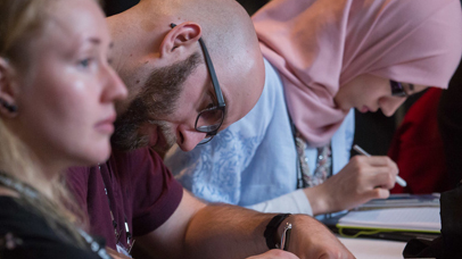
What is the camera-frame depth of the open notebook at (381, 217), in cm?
318.5
